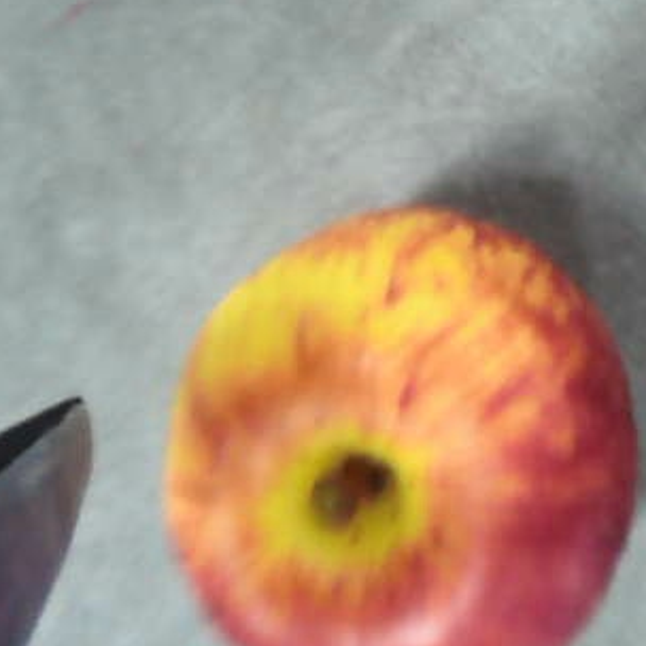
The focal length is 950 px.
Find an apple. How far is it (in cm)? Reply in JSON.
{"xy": [404, 453], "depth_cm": 12.6}
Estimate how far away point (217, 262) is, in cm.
19.5
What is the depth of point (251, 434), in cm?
13.1
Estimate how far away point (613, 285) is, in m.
0.184
